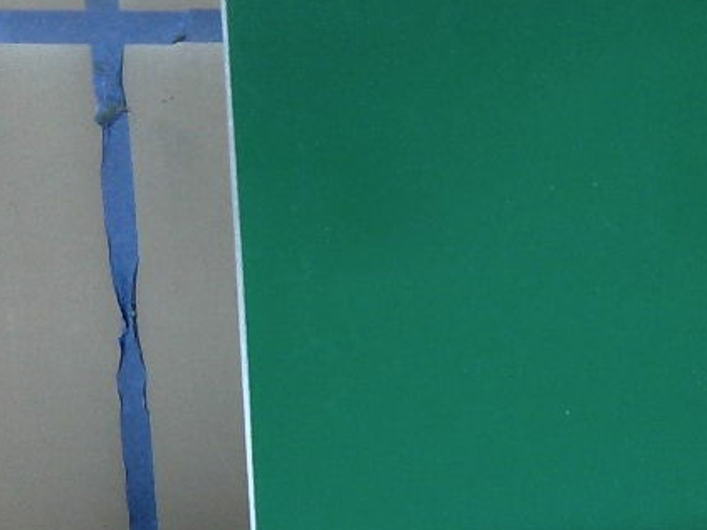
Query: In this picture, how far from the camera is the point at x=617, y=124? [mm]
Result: 186
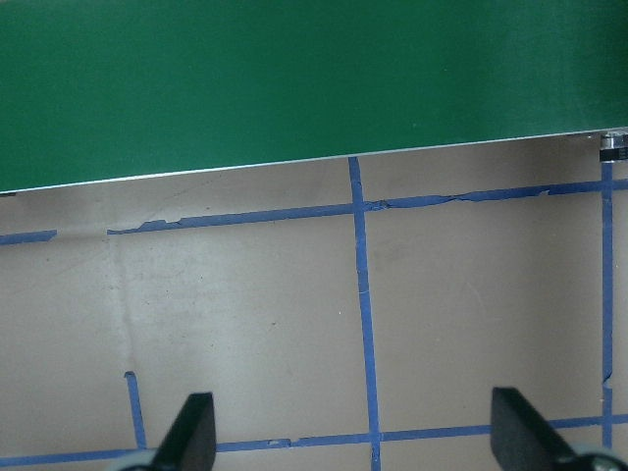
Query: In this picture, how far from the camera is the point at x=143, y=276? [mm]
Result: 458
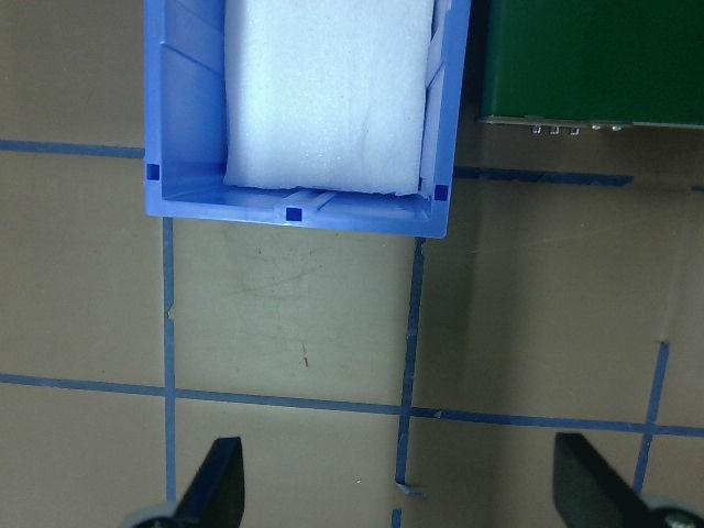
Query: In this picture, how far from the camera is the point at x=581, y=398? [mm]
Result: 499
